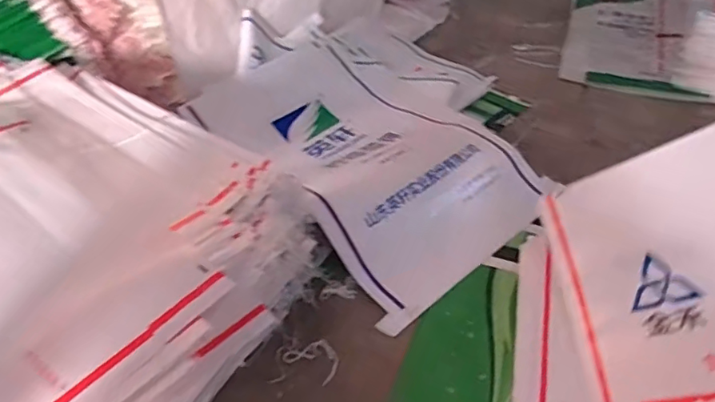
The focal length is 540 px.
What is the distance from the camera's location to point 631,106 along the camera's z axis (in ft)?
4.873

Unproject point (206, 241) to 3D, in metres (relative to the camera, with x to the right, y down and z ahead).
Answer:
(-0.196, 0.053, 0.704)

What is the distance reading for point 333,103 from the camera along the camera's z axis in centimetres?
142.1

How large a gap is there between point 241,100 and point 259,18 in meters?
0.239

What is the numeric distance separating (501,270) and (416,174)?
260 mm

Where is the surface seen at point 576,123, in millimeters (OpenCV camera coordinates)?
(587, -207, 1450)

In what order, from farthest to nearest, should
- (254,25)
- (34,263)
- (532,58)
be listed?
1. (532,58)
2. (254,25)
3. (34,263)

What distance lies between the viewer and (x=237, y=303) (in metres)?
0.704

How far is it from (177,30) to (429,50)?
3.158ft

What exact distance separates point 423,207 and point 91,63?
2.354ft

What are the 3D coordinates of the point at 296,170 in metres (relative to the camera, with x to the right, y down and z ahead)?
(-0.126, -0.062, 1.115)

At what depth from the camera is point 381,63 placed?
1563 mm

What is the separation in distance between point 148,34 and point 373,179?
2.035 ft

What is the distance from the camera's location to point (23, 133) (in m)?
0.850

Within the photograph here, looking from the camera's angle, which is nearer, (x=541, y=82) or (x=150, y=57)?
(x=150, y=57)

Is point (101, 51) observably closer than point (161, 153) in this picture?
No

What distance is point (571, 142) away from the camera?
1367 mm

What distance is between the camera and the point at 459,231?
111.2 centimetres

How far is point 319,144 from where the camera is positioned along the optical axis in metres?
1.303

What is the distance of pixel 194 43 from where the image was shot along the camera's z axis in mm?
1228

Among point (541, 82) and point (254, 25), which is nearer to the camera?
point (254, 25)

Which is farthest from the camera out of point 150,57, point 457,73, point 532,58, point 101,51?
point 532,58

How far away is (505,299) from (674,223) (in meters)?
0.310
